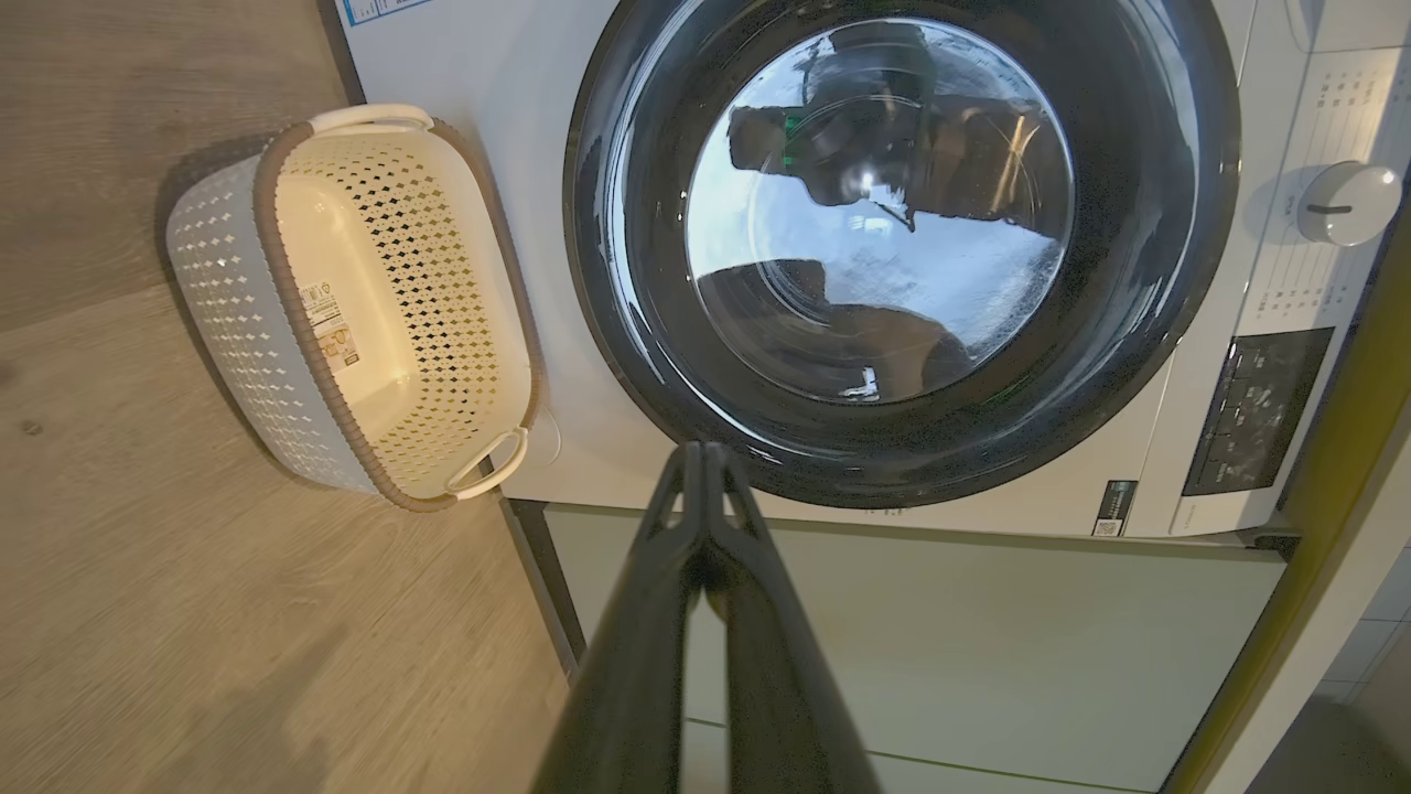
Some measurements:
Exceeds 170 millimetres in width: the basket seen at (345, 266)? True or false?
True
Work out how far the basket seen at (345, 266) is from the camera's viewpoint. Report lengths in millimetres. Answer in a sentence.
The range from the camera to the basket seen at (345, 266) is 510 millimetres.
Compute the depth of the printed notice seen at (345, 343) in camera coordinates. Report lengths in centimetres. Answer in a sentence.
The distance between the lens and the printed notice seen at (345, 343) is 50.5 centimetres.
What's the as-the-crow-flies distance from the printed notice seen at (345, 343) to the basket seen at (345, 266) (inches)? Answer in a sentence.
The direct distance between the printed notice seen at (345, 343) and the basket seen at (345, 266) works out to 2.9 inches.
